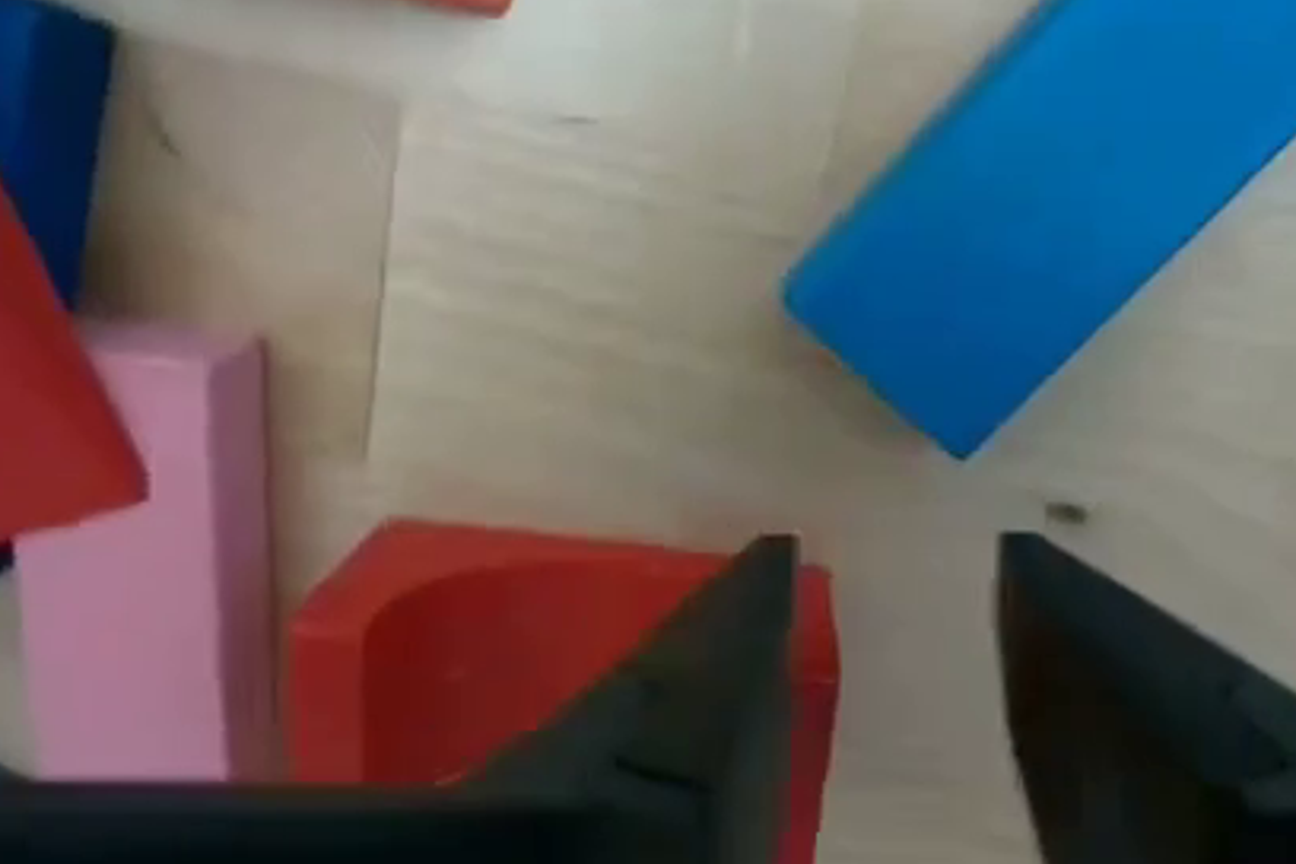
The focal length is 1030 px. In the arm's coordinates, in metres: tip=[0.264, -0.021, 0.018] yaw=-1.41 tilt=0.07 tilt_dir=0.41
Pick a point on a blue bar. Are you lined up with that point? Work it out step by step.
Blue bar: pixel (1173, 103)
Spot straight below the gripper: (880, 466)
Gap right in the picture ≈ 0.030 m
Gap up in the picture ≈ 0.047 m
Picture right, in the arm's axes = (cos(yaw), sin(yaw)) = (cos(-1.41), sin(-1.41)) = (0.160, -0.987)
Picture up, in the arm's axes = (-sin(yaw), cos(yaw)) = (0.987, 0.160)
Move = gap right × picture right + gap up × picture up = 0.030 × (0.160, -0.987) + 0.047 × (0.987, 0.160) = (0.051, -0.022) m
New position = tip + move = (0.264, -0.021) + (0.051, -0.022) = (0.315, -0.043) m
Length of the move = √(0.051² + (-0.022)²) = 0.056 m
Lined up (within 0.02 m)? 0.056 ≥ 0.02, so no
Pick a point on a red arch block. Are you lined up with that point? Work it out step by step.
Red arch block: pixel (506, 659)
Spot straight below the gripper: (880, 466)
Gap right in the picture ≈ -0.045 m
Gap up in the picture ≈ -0.018 m
Picture right, in the arm's axes = (cos(yaw), sin(yaw)) = (cos(-1.41), sin(-1.41)) = (0.160, -0.987)
Picture up, in the arm's axes = (-sin(yaw), cos(yaw)) = (0.987, 0.160)
Move = gap right × picture right + gap up × picture up = -0.045 × (0.160, -0.987) + (-0.018) × (0.987, 0.160) = (-0.025, 0.042) m
New position = tip + move = (0.264, -0.021) + (-0.025, 0.042) = (0.239, 0.021) m
Length of the move = √((-0.025)² + 0.042²) = 0.049 m
Lined up (within 0.02 m)? 0.049 ≥ 0.02, so no
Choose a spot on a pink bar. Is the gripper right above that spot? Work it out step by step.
Pink bar: pixel (144, 563)
Spot straight below the gripper: (880, 466)
Gap right in the picture ≈ -0.090 m
Gap up in the picture ≈ -0.007 m
Picture right, in the arm's axes = (cos(yaw), sin(yaw)) = (cos(-1.41), sin(-1.41)) = (0.160, -0.987)
Picture up, in the arm's axes = (-sin(yaw), cos(yaw)) = (0.987, 0.160)
Move = gap right × picture right + gap up × picture up = -0.090 × (0.160, -0.987) + (-0.007) × (0.987, 0.160) = (-0.021, 0.088) m
New position = tip + move = (0.264, -0.021) + (-0.021, 0.088) = (0.243, 0.067) m
Length of the move = √((-0.021)² + 0.088²) = 0.090 m
Lined up (within 0.02 m)? 0.090 ≥ 0.02, so no
